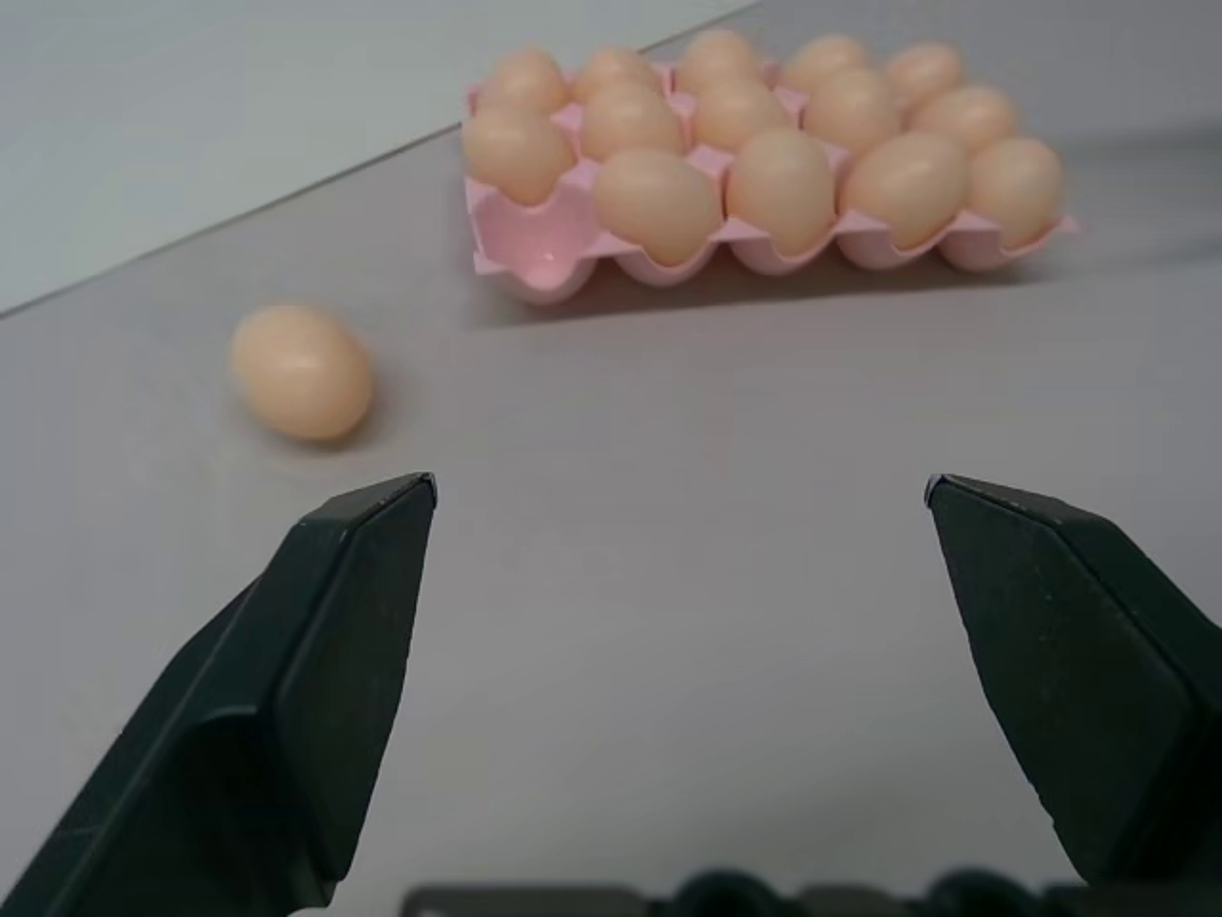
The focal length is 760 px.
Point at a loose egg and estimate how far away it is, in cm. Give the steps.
Location: (304, 373)
Opposite edges: (246, 317), (357, 427)
Span in the image = √((357 - 246)² + (427 - 317)²) = 156 px
Physical span ≈ 4.5 cm
Distance = focal length · physical span / span in the image = 760 · 4.5 / 156 = 21.9 cm
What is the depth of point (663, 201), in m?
0.253
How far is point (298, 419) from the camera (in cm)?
21.3
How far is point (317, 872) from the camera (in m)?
0.067
